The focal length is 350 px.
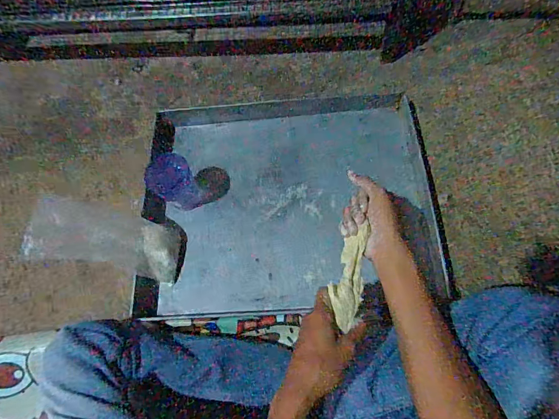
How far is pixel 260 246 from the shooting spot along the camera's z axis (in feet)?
2.13

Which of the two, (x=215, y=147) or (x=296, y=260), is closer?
(x=296, y=260)

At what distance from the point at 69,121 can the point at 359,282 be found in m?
0.51

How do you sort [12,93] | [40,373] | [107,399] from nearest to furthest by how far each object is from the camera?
[107,399], [12,93], [40,373]

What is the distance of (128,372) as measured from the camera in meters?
0.47

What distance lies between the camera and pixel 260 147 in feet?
2.31

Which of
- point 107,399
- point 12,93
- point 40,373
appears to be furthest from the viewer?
point 40,373

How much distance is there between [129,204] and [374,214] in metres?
0.42

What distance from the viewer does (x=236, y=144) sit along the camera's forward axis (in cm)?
70.6

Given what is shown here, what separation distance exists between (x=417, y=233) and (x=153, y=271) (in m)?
0.47

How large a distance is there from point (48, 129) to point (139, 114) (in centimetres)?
15.1

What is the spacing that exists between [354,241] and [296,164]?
0.28 meters

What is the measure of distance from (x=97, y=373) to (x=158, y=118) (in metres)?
0.44

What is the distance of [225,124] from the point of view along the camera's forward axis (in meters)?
0.71

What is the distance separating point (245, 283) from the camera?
0.62 meters

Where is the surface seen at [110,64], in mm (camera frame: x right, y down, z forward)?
(-286, -247, 604)

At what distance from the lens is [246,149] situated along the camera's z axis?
0.71m

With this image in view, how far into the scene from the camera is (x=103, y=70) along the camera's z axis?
0.60 metres

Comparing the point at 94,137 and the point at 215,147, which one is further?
the point at 215,147

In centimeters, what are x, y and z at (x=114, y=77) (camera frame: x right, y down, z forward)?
(-28.2, -22.6, 61.0)

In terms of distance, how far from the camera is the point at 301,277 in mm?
613

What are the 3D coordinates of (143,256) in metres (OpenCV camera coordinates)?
(-0.233, 0.081, 0.610)

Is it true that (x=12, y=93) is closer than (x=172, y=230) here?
Yes
